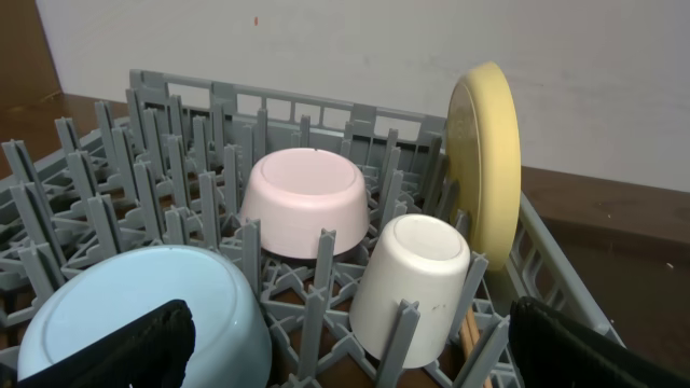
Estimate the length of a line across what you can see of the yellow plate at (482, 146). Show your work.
Real size ≈ 16.1 cm
Opposite edges: (477, 67), (489, 270)
Size in the image = √((489 - 477)² + (270 - 67)²) = 203 px
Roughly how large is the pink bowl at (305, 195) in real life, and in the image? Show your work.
Real size ≈ 11.0 cm
Opposite edges: (243, 203), (366, 203)
Size in the image = 366 - 243 = 123 px
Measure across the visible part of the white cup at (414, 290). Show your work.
Real size ≈ 6.3 cm
Opposite edges: (365, 274), (456, 305)
Size in the image = √((456 - 365)² + (305 - 274)²) = 96 px
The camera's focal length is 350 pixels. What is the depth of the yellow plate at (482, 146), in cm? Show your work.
Distance from the camera = focal length × real size / size in the image = 350 × 16.1 / 203 = 27.8 cm
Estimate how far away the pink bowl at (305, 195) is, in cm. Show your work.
Distance from the camera = focal length × real size / size in the image = 350 × 11.0 / 123 = 31.3 cm
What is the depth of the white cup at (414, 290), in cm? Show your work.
Distance from the camera = focal length × real size / size in the image = 350 × 6.3 / 96 = 23.0 cm
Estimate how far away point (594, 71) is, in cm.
54.6
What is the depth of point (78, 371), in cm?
6.0
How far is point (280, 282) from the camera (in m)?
0.30
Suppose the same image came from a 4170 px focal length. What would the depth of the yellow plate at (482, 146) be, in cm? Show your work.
Distance from the camera = focal length × real size / size in the image = 4170 × 16.1 / 203 = 330.7 cm
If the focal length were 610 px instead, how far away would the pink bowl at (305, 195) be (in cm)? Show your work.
Distance from the camera = focal length × real size / size in the image = 610 × 11.0 / 123 = 54.6 cm
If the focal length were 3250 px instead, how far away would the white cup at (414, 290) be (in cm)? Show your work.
Distance from the camera = focal length × real size / size in the image = 3250 × 6.3 / 96 = 213.3 cm
